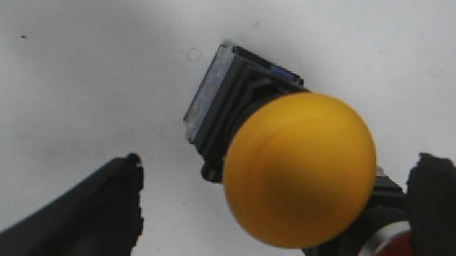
Could you tell me the width of the yellow button?
Answer: 3.8 cm
What's the range from the camera to the yellow button?
Answer: 11.3 cm
